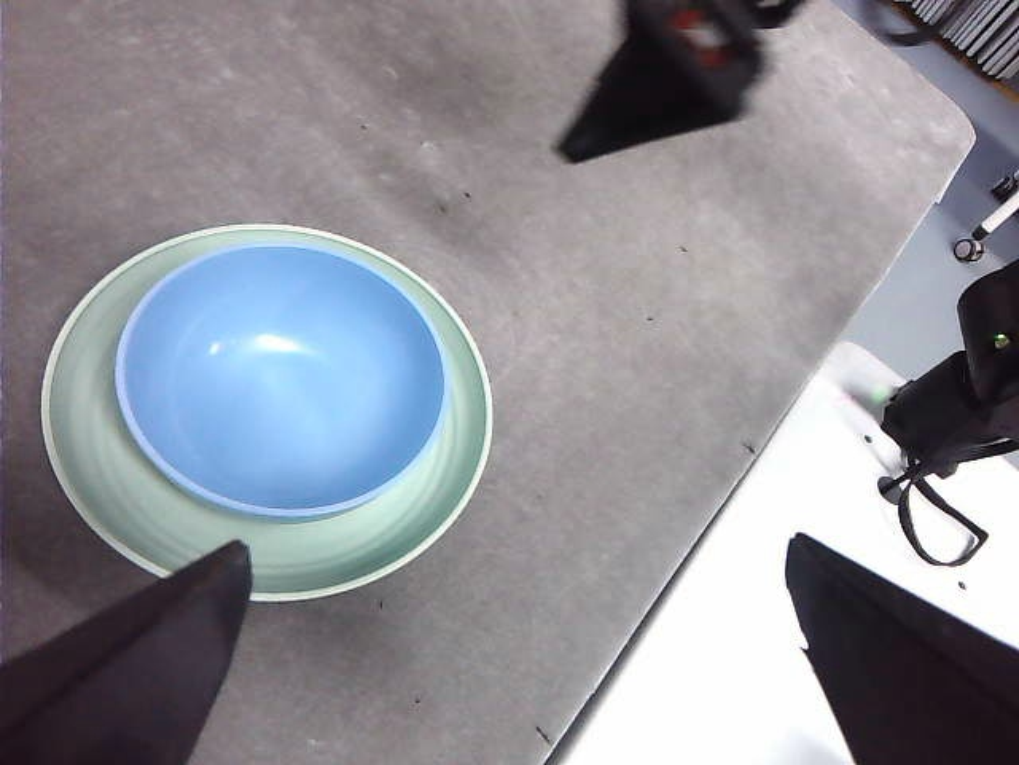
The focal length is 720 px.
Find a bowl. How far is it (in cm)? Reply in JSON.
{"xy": [279, 373], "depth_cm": 36.7}
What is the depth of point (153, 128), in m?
0.428
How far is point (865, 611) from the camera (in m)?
0.095
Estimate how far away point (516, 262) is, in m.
0.473
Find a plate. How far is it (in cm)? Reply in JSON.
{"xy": [452, 431], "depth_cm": 37.8}
